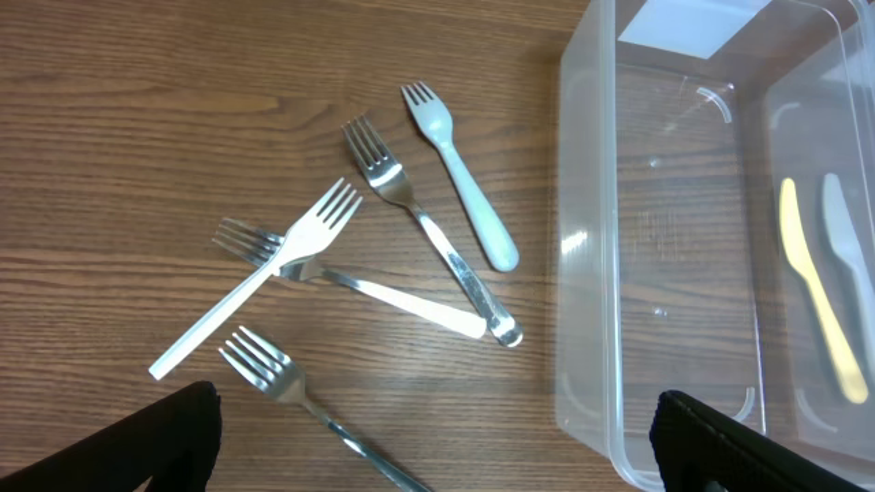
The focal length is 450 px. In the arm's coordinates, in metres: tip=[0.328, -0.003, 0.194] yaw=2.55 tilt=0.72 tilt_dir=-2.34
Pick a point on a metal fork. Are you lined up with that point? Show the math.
Metal fork: at (384, 172)
Going straight down, the gripper lands at: (389, 373)
Gap right in the image ≈ -0.009 m
Gap up in the image ≈ 0.136 m
Image right, in the arm's axes = (cos(yaw), sin(yaw)) = (cos(2.55), sin(2.55)) = (-0.830, 0.558)
Image up, in the arm's axes = (-sin(yaw), cos(yaw)) = (-0.558, -0.830)
Move = gap right × image right + gap up × image up = -0.009 × (-0.830, 0.558) + 0.136 × (-0.558, -0.830) = (-0.068, -0.118) m
New position = tip + move = (0.328, -0.003) + (-0.068, -0.118) = (0.260, -0.121) m
Distance to move = √((-0.068)² + (-0.118)²) = 0.136 m
Lined up (within 0.02 m)? 0.136 ≥ 0.02, so no
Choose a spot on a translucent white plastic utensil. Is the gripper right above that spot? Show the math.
Translucent white plastic utensil: at (837, 217)
Going straight down, the gripper lands at: (389, 373)
Gap right in the image ≈ 0.300 m
Gap up in the image ≈ 0.105 m
Image right, in the arm's axes = (cos(yaw), sin(yaw)) = (cos(2.55), sin(2.55)) = (-0.830, 0.558)
Image up, in the arm's axes = (-sin(yaw), cos(yaw)) = (-0.558, -0.830)
Move = gap right × image right + gap up × image up = 0.300 × (-0.830, 0.558) + 0.105 × (-0.558, -0.830) = (-0.308, 0.080) m
New position = tip + move = (0.328, -0.003) + (-0.308, 0.080) = (0.020, 0.077) m
Distance to move = √((-0.308)² + 0.080²) = 0.318 m
Lined up (within 0.02 m)? 0.318 ≥ 0.02, so no
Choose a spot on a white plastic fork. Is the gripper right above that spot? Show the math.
White plastic fork: at (429, 111)
Going straight down, the gripper lands at: (389, 373)
Gap right in the image ≈ 0.022 m
Gap up in the image ≈ 0.186 m
Image right, in the arm's axes = (cos(yaw), sin(yaw)) = (cos(2.55), sin(2.55)) = (-0.830, 0.558)
Image up, in the arm's axes = (-sin(yaw), cos(yaw)) = (-0.558, -0.830)
Move = gap right × image right + gap up × image up = 0.022 × (-0.830, 0.558) + 0.186 × (-0.558, -0.830) = (-0.122, -0.142) m
New position = tip + move = (0.328, -0.003) + (-0.122, -0.142) = (0.206, -0.145) m
Distance to move = √((-0.122)² + (-0.142)²) = 0.187 m
Lined up (within 0.02 m)? 0.187 ≥ 0.02, so no
